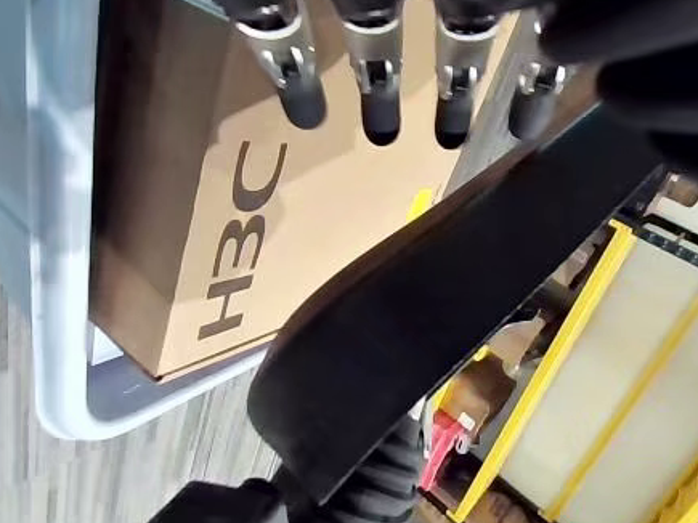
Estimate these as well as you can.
Q1. Work out which of pixel (145, 101) and pixel (567, 153) is closer to the camera. Tell me briefly.
A1. Pixel (567, 153) sits closer.

Q2. Where along the depth axis is pixel (490, 312), counting from the camera? Give it in cm. Tell me briefly.
A2. About 14.8 centimeters.

Q3. Is the separation between pixel (148, 174) and the camera under 80 centimeters?
A3. Yes.

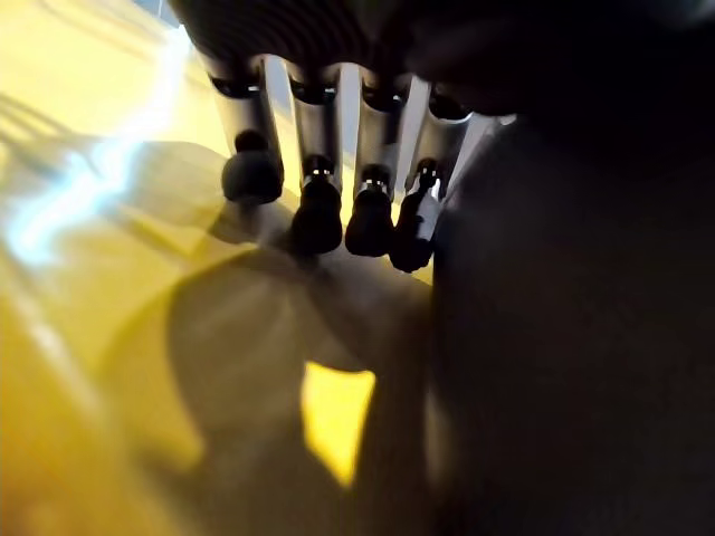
Q4. Work out which of pixel (456, 421) and pixel (421, 346) is closer to the camera. Tell me briefly.
A4. Pixel (456, 421) sits closer.

Q5. Where along the depth axis is pixel (235, 155), counting from the camera? Give it in cm. Tell me briefly.
A5. About 7.8 centimeters.

Q6. Is the separation between pixel (404, 458) and the camera under 3.6 centimeters?
A6. No.

